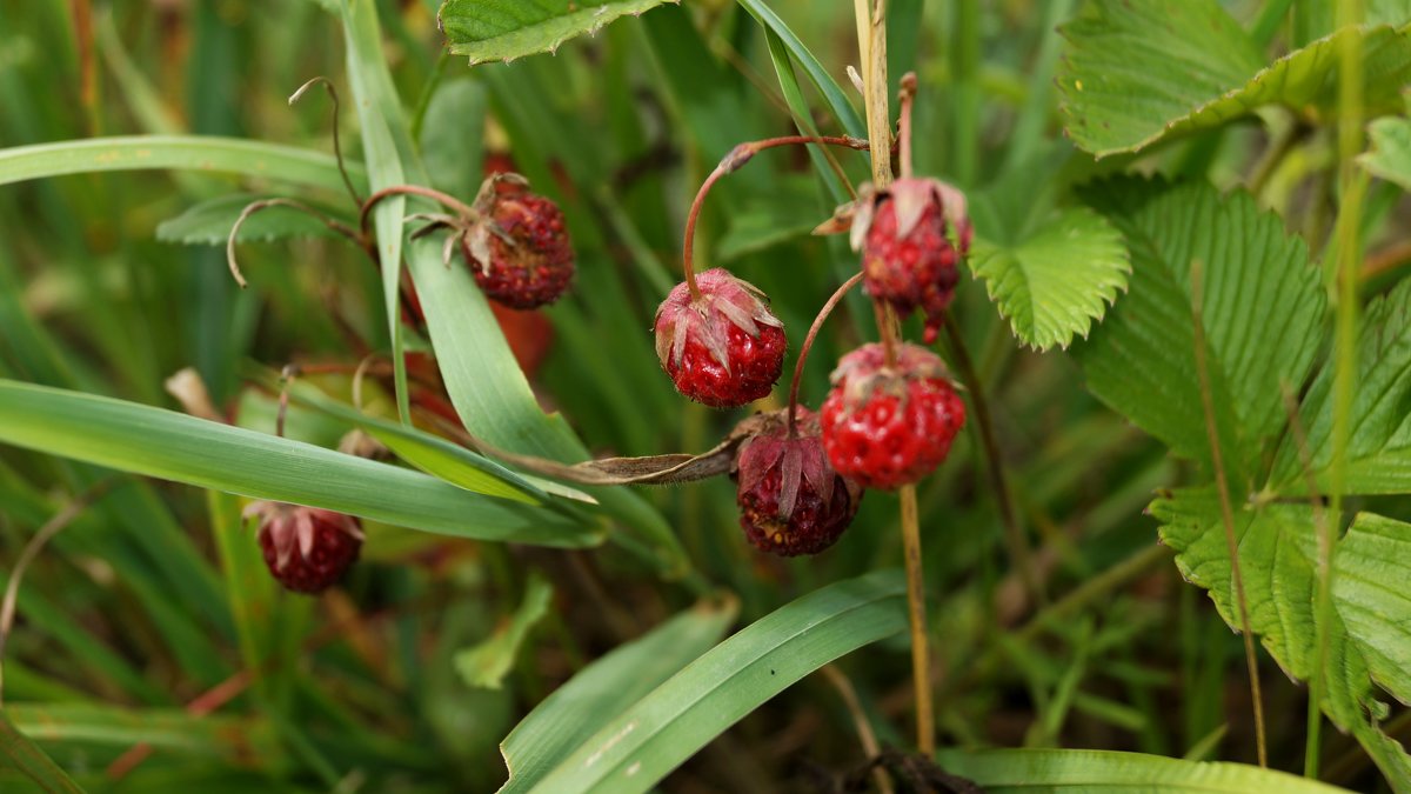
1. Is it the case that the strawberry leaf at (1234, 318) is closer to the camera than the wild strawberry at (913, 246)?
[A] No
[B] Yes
[A]
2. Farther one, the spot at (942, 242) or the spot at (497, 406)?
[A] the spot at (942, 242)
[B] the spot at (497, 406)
[B]
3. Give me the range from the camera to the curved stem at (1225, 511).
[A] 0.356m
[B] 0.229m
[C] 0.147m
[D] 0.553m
[C]
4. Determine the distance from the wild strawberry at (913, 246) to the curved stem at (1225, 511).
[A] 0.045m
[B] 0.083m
[A]
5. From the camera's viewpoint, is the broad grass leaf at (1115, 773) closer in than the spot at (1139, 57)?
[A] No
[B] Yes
[B]
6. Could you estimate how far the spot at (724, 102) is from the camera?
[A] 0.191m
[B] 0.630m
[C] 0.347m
[A]
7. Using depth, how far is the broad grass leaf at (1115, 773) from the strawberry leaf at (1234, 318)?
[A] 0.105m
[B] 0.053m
[B]
